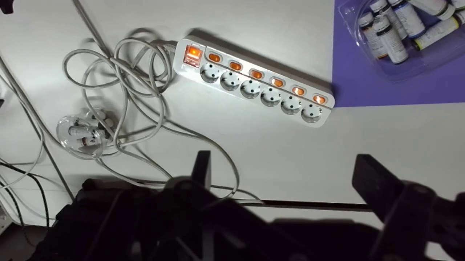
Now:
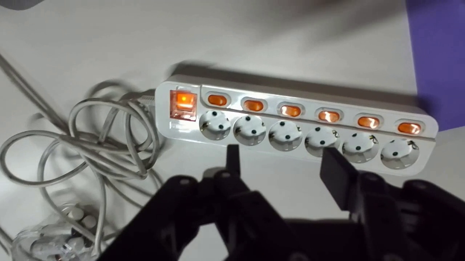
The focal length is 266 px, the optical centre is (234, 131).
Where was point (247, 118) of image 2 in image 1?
[230, 73]
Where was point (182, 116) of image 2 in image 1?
[190, 63]
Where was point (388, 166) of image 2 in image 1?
[304, 120]
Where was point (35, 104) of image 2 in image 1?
[90, 31]
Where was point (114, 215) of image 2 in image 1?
[127, 122]
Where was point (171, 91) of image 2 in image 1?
[187, 45]
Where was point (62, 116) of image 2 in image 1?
[106, 44]
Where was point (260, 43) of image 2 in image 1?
[247, 28]
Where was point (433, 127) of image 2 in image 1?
[332, 101]
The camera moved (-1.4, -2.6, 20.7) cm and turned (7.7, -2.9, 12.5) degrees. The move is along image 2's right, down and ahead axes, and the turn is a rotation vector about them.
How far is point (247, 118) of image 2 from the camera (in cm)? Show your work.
Same point in image 1: (230, 73)
Lens distortion: small
With the camera's turn undone = (230, 73) rotated by (-7.7, 2.9, -12.5) degrees = (235, 110)
Parallax in x = 235 − 247 = -12 px
Pixels from centre = 235 − 234 = 1 px
Depth = (focal length × move right − pixels from centre × move ahead) ÷ parallax = (266 × (-1.4) − 1 × 20.7) ÷ (-12) = (-372.4 − 20.7) ÷ (-12) = -393.1 ÷ (-12) = 32.8 cm
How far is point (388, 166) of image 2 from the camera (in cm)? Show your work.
Same point in image 1: (304, 120)
Lens distortion: small
With the camera's turn undone = (304, 120) rotated by (-7.7, 2.9, -12.5) degrees = (318, 139)
Parallax in x = 318 − 388 = -70 px
Pixels from centre = 318 − 234 = 84 px
Depth = (focal length × move right − pixels from centre × move ahead) ÷ parallax = (266 × (-1.4) − 84 × 20.7) ÷ (-70) = (-372.4 − 1738.8) ÷ (-70) = -2111.2 ÷ (-70) = 30.2 cm
